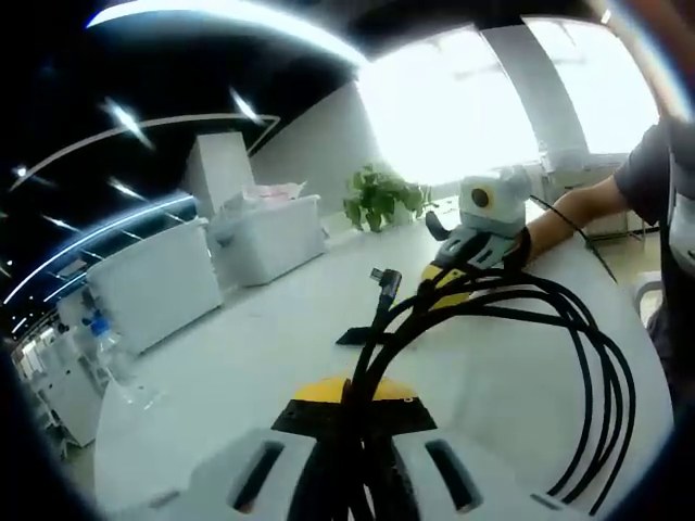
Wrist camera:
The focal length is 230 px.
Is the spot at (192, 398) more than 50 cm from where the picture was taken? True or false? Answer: False
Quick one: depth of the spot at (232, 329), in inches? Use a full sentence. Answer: The spot at (232, 329) is at a depth of 16.2 in.
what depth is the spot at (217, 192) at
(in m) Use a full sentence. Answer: Along the camera's viewing axis, the spot at (217, 192) is 2.363 m out.
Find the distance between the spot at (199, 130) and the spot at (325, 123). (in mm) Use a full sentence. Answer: The Euclidean distance from the spot at (199, 130) to the spot at (325, 123) measures 1816 mm.
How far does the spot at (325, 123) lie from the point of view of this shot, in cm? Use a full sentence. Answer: The distance between the lens and the spot at (325, 123) is 272.6 cm.
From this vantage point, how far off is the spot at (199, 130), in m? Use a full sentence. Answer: The depth of the spot at (199, 130) is 2.193 m.
